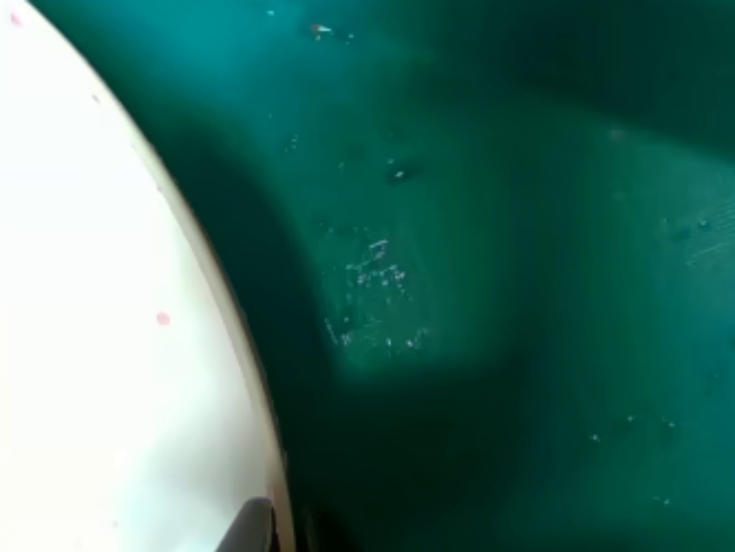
Prompt: How much distance separates the camera from the tray floor at pixel 647,281? (in cm) No need to be exact. Say it as you would aloud.
Response: Nine centimetres

Prompt: What's the distance to the surface at 552,270 from the camera position? (in cm) No need to be exact. Say it as you would aloud.
Response: Nine centimetres

Prompt: Looking at this photo, what's the depth of the surface at 694,213? (in cm) No need to be exact. Say it as you would aloud.
Response: Nine centimetres

Prompt: how far is it the tray floor at pixel 647,281 to the surface at 393,246
(in cm) No need to be exact. Say it as you would aloud.
Response: Three centimetres

Prompt: So how far away from us is the surface at 393,246 in this picture? (in cm) No need to be exact. Say it as you would aloud.
Response: Nine centimetres

Prompt: How far is the surface at 179,380 from where the picture was taken? (in cm) No need to be exact. Say it as you would aloud.
Response: Ten centimetres

Prompt: How far from the camera would you say the surface at 118,537 is? (in cm) No need to be exact. Say it as you would aloud.
Response: Ten centimetres

